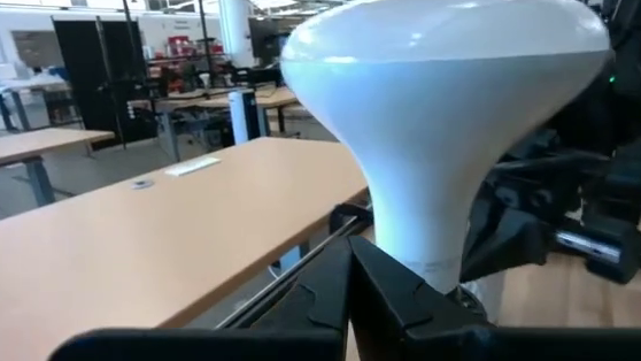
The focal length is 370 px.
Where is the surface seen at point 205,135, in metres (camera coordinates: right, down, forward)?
(-1.034, -0.405, 3.326)

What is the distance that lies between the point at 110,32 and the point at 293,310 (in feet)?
13.01

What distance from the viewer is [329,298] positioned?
0.218 ft

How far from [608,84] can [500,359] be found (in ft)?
1.21

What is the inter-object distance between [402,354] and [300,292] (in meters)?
0.02

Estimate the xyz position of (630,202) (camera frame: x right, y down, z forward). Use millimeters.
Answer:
(418, 30, 501)

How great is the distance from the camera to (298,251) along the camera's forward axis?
0.72m

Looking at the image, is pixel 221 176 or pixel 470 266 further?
pixel 221 176

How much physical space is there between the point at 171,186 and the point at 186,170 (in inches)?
6.17

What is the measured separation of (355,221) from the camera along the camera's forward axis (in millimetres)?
676

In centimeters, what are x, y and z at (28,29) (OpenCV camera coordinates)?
(-323.7, -167.1, 408.0)

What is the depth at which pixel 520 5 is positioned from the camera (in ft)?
0.30

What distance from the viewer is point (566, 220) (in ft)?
0.97

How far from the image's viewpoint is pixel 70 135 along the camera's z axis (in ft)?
6.99

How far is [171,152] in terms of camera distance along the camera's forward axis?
11.295 ft

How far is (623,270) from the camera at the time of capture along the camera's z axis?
10.32 inches

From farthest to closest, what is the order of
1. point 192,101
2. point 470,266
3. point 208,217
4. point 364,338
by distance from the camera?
point 192,101 → point 208,217 → point 470,266 → point 364,338

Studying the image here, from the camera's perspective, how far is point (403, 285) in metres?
0.07

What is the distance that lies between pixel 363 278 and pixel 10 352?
0.58 m

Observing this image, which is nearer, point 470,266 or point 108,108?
point 470,266

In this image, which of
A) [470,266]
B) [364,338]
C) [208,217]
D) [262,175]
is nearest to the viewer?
[364,338]

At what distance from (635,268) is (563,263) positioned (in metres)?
0.29

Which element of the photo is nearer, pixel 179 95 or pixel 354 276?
pixel 354 276
